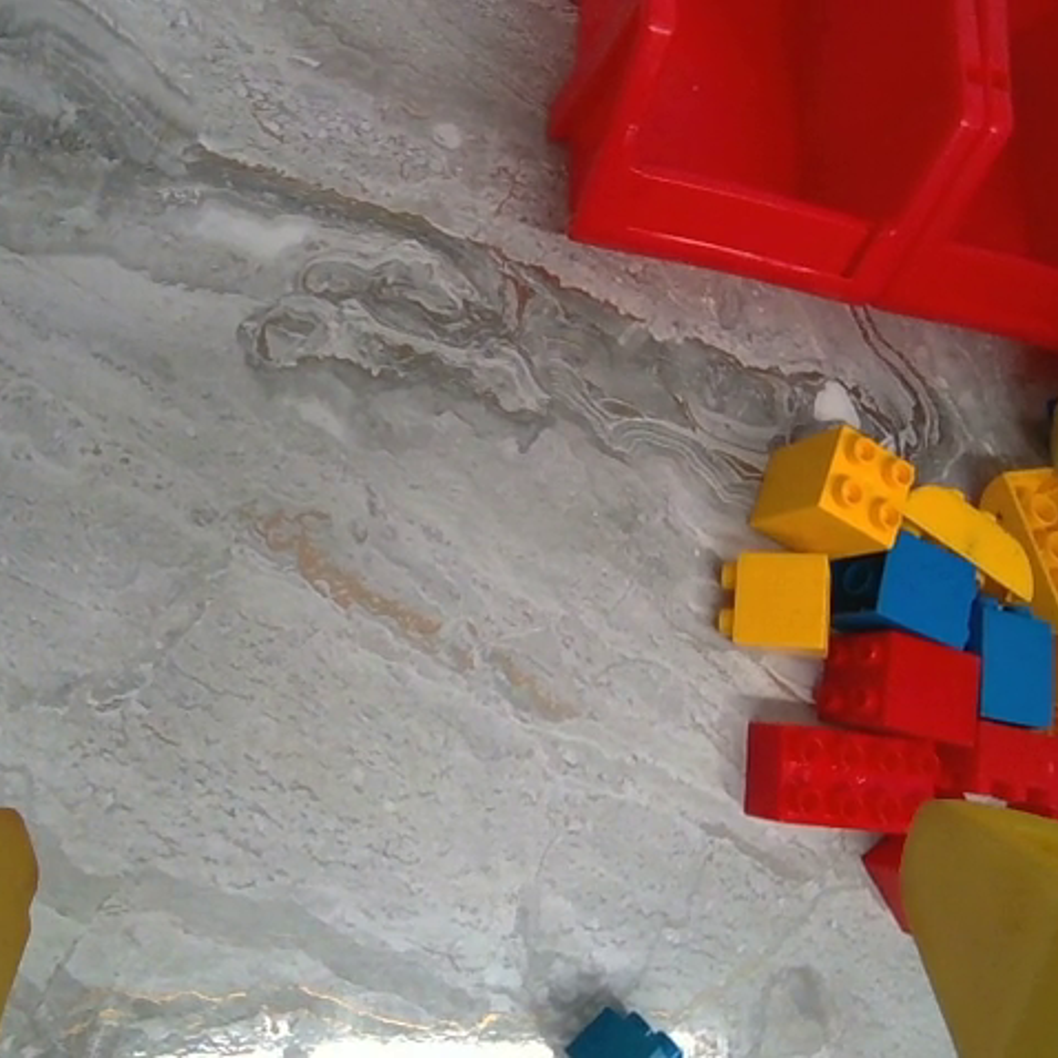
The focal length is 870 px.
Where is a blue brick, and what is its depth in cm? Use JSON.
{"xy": [915, 587], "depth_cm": 29.4}
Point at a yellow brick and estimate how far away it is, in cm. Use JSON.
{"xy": [831, 499], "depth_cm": 28.2}
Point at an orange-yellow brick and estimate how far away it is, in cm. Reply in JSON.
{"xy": [1032, 503], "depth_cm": 33.2}
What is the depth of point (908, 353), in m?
0.353
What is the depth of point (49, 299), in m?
0.257
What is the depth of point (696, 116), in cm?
33.6
